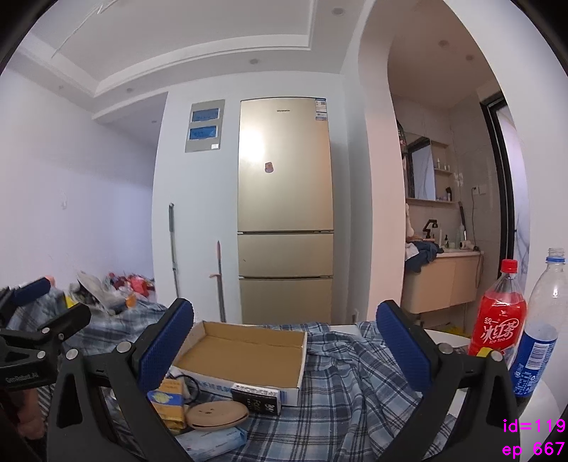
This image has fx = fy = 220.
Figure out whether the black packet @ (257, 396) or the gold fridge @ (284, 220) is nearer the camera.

The black packet.

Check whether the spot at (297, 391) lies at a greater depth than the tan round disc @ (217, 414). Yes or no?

Yes.

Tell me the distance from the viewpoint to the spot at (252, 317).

About 120.2 cm.

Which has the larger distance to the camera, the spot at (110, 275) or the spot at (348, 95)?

The spot at (110, 275).

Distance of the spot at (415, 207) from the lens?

About 163.1 cm.

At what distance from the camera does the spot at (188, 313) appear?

About 9.7 cm.

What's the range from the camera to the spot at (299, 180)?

About 116.6 cm.

